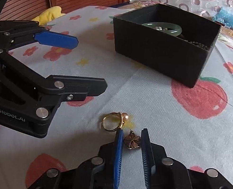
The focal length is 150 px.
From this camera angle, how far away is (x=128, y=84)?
0.566ft

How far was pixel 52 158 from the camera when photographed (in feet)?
0.385

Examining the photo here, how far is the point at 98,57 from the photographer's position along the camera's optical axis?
21.1cm

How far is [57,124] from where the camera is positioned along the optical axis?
14.1 cm

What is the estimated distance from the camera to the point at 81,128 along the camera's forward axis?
0.137m

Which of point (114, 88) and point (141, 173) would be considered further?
point (114, 88)

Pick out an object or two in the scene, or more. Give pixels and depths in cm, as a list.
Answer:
- pearl (113, 121): 14.0 cm
- small brown flower charm (132, 142): 12.3 cm
- black open box (163, 56): 16.1 cm

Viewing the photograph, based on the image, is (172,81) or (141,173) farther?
(172,81)

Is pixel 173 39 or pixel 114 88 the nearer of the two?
pixel 173 39

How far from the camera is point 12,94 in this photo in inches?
2.75

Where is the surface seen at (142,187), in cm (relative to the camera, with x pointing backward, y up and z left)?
(-9.8, -7.5, -1.9)

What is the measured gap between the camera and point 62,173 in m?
0.074

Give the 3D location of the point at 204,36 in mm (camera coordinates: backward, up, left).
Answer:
(-207, 104, -150)

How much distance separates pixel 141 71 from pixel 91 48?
97 millimetres

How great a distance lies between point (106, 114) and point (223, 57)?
23.2cm

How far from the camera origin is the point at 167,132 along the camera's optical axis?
0.422 ft

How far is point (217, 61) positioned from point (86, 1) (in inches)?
41.10

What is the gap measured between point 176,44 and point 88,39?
16.6 centimetres
